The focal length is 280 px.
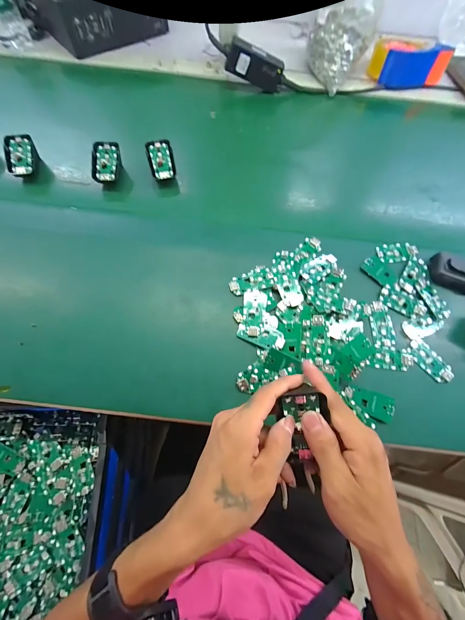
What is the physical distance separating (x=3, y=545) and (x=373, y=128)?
3.686ft

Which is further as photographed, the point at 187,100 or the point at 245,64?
the point at 187,100

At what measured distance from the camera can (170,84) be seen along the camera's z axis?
0.626 metres

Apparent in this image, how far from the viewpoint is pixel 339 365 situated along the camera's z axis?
1.204 ft

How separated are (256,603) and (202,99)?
34.84 inches

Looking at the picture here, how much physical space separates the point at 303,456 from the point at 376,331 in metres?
0.225

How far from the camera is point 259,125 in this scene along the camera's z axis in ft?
2.141

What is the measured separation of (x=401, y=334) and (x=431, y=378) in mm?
68

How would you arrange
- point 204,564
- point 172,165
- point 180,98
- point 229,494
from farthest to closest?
point 180,98 > point 172,165 > point 204,564 > point 229,494

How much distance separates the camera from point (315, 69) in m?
0.606

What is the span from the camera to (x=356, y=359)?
372mm

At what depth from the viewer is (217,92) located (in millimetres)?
630

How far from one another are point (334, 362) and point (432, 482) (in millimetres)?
871

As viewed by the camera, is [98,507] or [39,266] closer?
[98,507]

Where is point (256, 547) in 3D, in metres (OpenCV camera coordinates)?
(0.035, 0.342, 0.402)

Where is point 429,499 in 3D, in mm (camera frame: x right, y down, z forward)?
(586, 565, 830)

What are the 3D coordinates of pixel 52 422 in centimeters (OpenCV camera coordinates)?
(-28.9, 18.0, 44.8)

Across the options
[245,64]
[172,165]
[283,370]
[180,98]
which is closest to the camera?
[283,370]

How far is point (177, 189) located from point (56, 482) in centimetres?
50.0

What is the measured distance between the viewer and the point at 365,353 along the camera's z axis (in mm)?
376

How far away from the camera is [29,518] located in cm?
39.9

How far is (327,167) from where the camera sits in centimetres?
85.8

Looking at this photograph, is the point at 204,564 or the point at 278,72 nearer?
the point at 204,564
